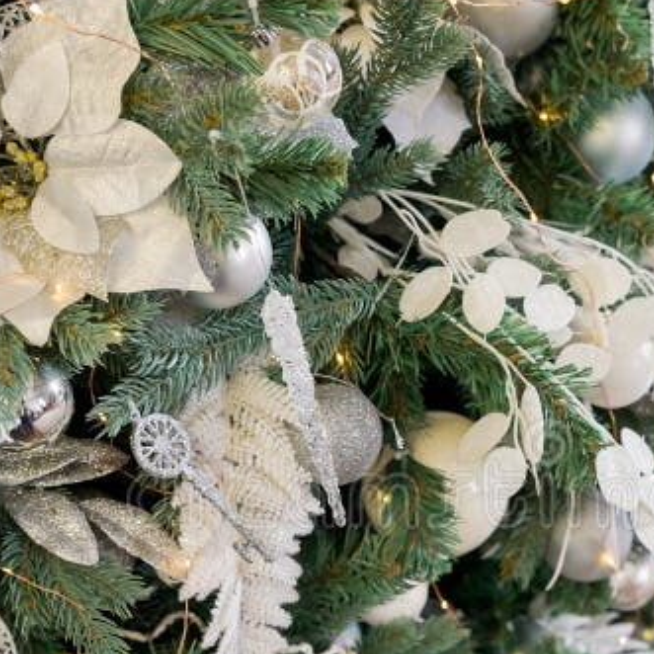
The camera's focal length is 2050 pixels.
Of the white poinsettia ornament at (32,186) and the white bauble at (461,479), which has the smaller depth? the white poinsettia ornament
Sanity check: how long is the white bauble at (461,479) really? 9.7 cm
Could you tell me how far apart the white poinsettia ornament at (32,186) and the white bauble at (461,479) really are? 38.1 cm
